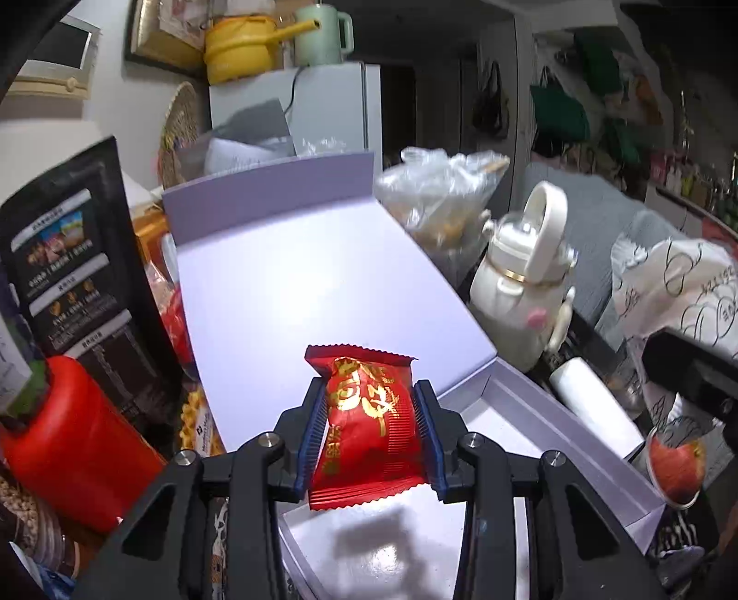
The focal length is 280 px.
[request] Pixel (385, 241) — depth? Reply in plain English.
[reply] 27cm or so.
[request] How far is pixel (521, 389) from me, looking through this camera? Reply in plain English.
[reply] It's about 21cm away.
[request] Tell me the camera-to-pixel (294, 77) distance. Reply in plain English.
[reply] Estimated at 58cm.
